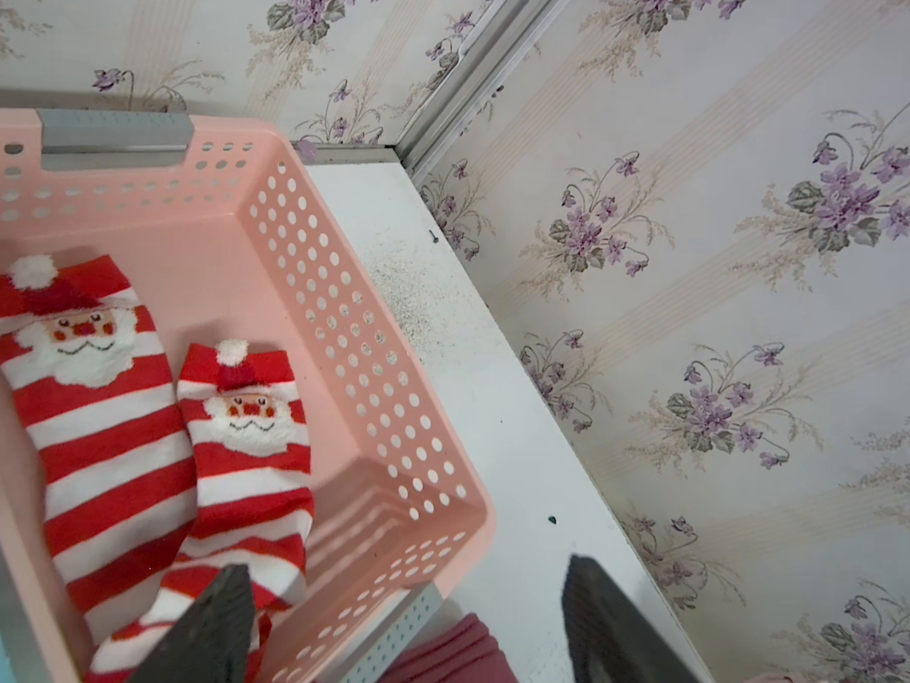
> Are my fingertips within 57 centimeters of the pink basket @ <357, 325>?
[A] Yes
[B] No
A
